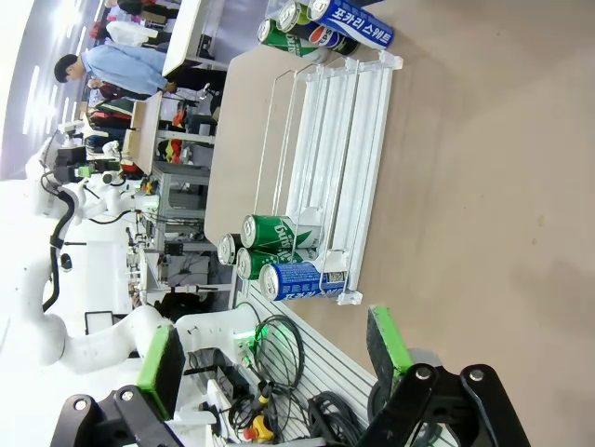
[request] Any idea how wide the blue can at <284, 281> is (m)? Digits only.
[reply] 0.050
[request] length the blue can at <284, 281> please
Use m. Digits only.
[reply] 0.130
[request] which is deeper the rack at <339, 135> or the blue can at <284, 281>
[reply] rack
